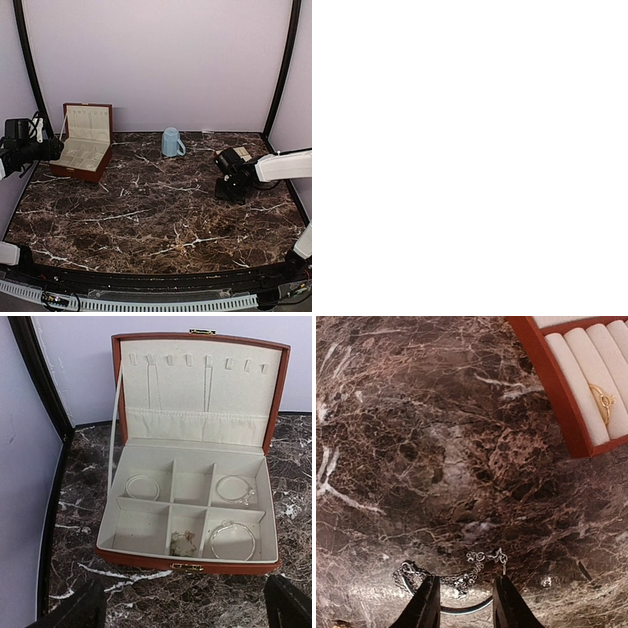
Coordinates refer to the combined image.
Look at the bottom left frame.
Q1. Give the straight-line distance between the open wooden box seen at (187, 567) and the tool tip. I need it in inches. Use a full sentence.
A1. The distance from the fingertips to the open wooden box seen at (187, 567) is 6.3 in.

